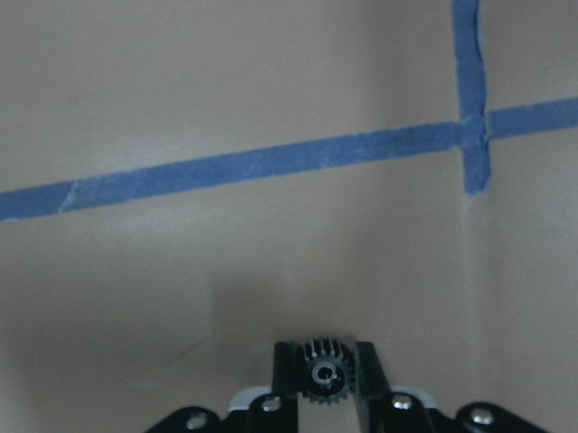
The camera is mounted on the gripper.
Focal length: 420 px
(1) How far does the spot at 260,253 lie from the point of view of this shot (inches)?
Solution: about 6.1 in
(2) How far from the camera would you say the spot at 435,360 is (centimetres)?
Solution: about 16.6 cm
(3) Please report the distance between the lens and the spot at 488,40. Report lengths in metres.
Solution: about 0.144 m
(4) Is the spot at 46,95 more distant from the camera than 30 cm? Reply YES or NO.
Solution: NO
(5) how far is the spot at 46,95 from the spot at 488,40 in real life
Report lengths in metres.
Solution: about 0.152 m
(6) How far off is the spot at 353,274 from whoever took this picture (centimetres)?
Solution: about 15.7 cm
